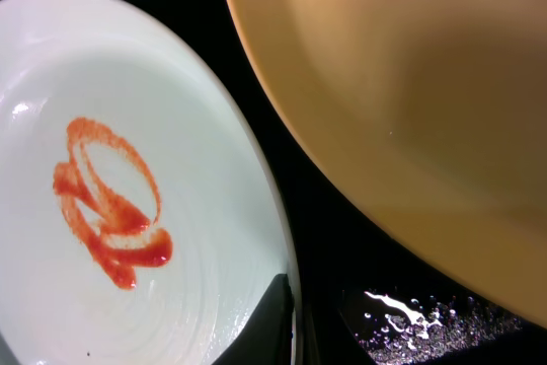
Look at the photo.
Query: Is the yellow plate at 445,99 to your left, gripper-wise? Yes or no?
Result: No.
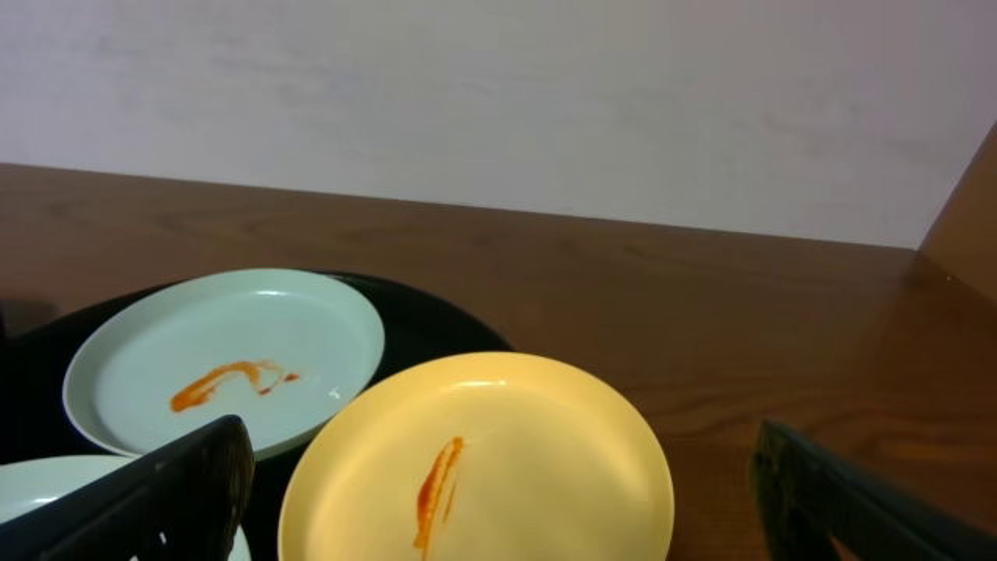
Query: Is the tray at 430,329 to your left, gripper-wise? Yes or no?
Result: Yes.
